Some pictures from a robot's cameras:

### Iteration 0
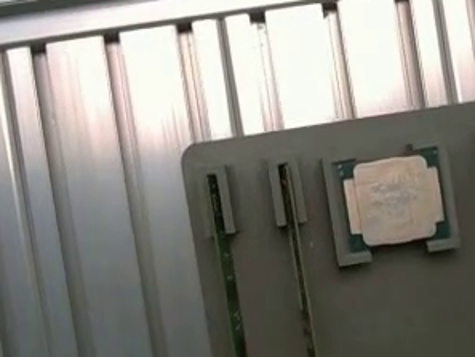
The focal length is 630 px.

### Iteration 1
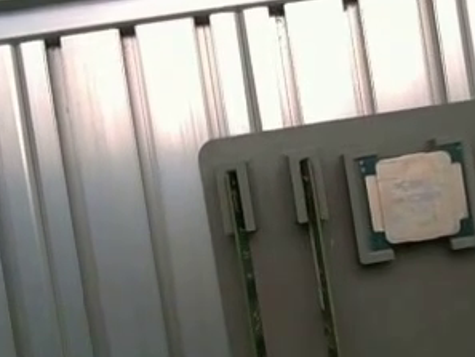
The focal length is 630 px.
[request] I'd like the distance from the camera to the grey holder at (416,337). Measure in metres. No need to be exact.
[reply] approx. 0.32m
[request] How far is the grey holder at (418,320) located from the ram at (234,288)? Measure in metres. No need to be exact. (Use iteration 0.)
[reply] approx. 0.10m

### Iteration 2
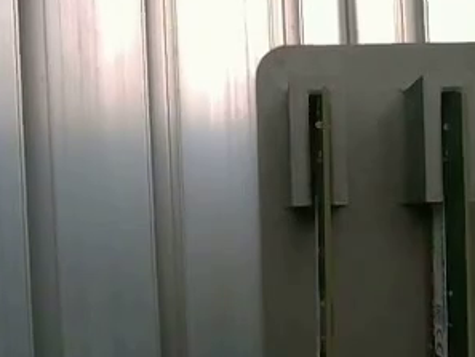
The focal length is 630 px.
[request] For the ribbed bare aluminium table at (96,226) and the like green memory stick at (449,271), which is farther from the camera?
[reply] the ribbed bare aluminium table
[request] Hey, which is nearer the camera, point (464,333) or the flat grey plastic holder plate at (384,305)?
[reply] point (464,333)
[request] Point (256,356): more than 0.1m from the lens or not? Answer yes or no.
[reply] yes

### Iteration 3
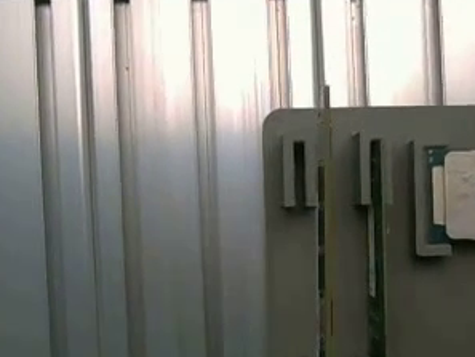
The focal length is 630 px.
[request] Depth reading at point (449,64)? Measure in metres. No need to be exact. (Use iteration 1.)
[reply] approx. 0.34m

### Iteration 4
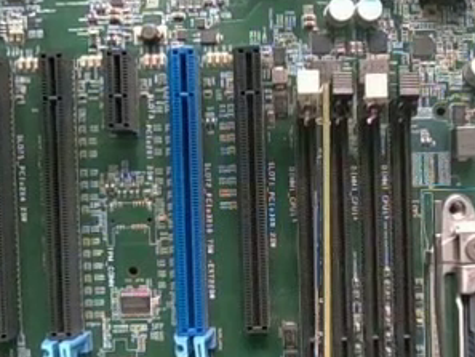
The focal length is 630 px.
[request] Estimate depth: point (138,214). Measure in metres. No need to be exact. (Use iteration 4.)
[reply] approx. 0.21m
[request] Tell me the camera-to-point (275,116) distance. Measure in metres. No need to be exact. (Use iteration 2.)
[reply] approx. 0.19m
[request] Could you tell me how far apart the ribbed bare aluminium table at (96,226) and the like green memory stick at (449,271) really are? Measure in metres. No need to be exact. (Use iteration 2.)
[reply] approx. 0.11m
